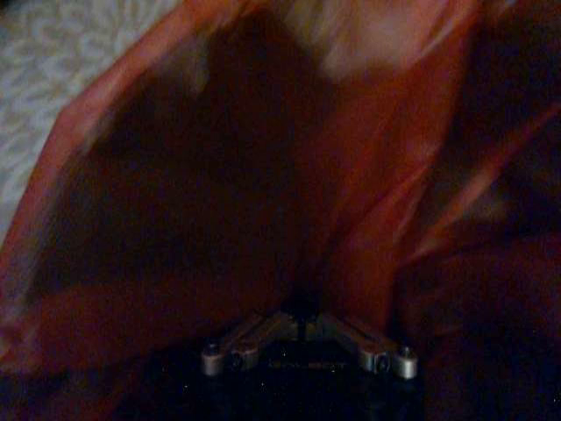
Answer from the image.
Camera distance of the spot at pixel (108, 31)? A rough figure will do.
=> About 43 centimetres.
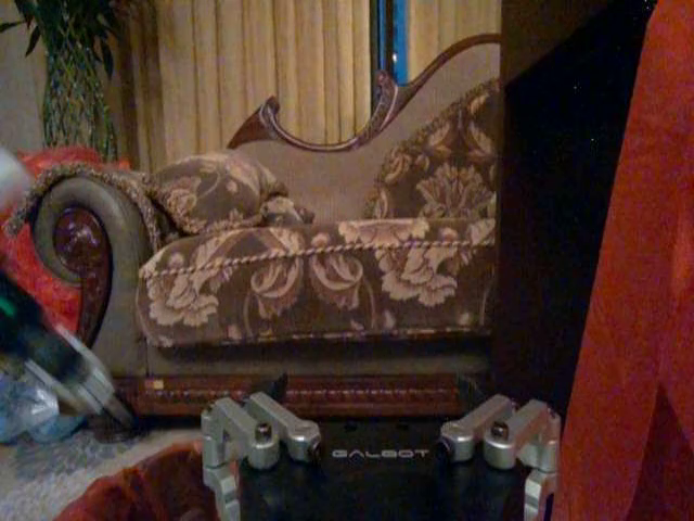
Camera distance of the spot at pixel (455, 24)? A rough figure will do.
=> About 225 centimetres.
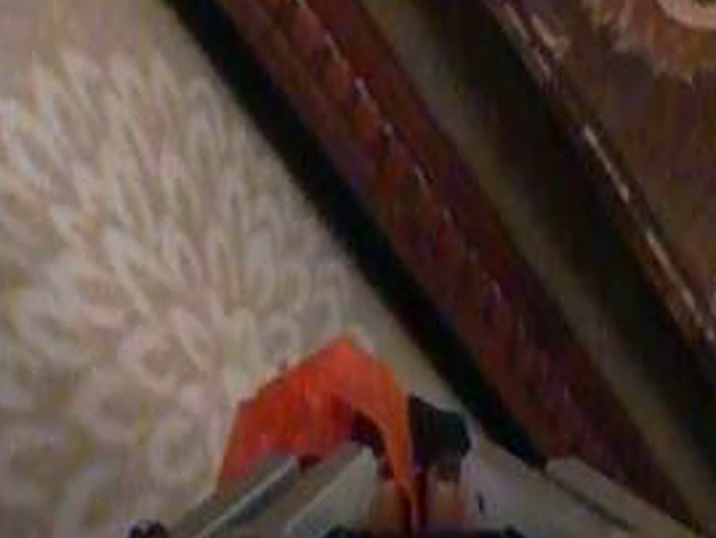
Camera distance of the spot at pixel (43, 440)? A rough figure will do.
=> About 49 centimetres.
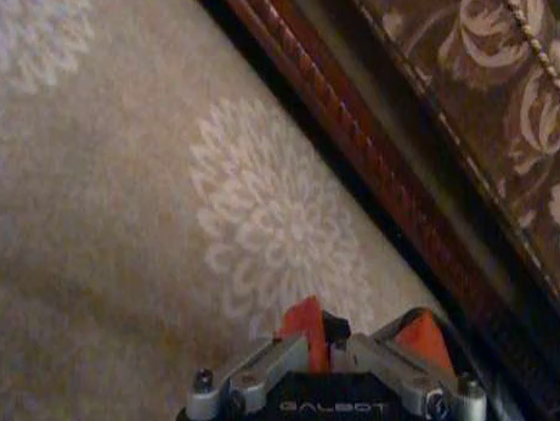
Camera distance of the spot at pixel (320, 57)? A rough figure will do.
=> About 72 centimetres.
